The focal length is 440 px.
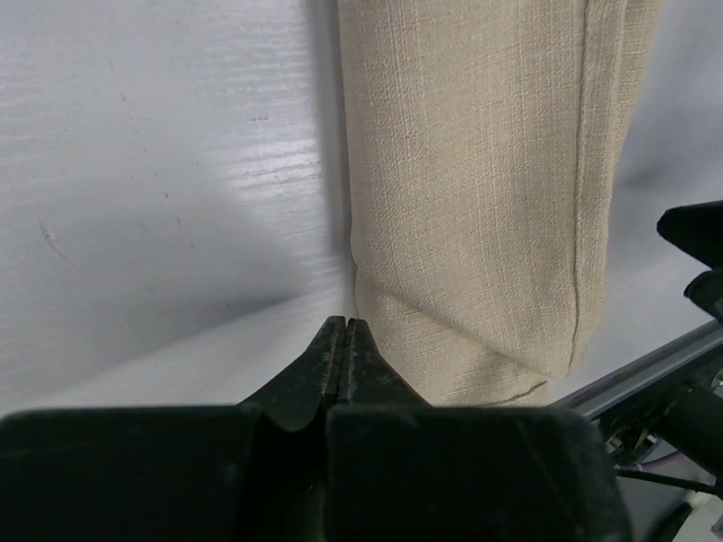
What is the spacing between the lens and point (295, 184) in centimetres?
14.1

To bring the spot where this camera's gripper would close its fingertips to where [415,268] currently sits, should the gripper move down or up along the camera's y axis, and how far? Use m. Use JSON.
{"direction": "up", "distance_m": 0.019}

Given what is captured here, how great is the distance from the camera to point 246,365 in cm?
16.4

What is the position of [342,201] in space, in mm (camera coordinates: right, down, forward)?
(-8, -26, 153)

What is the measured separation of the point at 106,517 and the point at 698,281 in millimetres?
180

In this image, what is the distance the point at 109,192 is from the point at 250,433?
0.104 meters

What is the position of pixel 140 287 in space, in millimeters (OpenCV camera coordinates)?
(-67, 3, 132)

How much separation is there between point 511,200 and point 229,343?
10.8 cm

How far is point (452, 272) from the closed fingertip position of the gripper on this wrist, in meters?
0.040

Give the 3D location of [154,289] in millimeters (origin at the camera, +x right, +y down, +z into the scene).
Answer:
(-64, 4, 134)

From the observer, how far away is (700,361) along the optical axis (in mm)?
408

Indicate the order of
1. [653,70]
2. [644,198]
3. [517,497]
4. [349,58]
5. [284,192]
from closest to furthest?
1. [517,497]
2. [349,58]
3. [284,192]
4. [653,70]
5. [644,198]

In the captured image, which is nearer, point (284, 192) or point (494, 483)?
point (494, 483)

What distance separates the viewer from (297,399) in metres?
0.080

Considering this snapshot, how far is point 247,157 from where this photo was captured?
0.427ft

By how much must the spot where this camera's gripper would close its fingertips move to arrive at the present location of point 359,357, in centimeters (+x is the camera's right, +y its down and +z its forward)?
(0.5, 0.3, -4.6)

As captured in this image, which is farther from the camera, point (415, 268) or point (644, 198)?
point (644, 198)

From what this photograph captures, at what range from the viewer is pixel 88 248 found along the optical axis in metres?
0.120

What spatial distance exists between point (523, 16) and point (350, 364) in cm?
10.7

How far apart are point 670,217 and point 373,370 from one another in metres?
0.183

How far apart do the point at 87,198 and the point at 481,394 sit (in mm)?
167

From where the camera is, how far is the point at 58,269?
0.390ft

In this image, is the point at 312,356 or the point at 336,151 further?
the point at 336,151

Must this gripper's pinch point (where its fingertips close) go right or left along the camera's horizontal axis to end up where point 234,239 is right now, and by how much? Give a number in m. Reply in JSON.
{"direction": "left", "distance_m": 0.035}

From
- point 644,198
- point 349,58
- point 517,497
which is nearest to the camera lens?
point 517,497

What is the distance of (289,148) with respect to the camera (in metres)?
0.135

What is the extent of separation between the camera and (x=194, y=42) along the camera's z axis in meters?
0.111
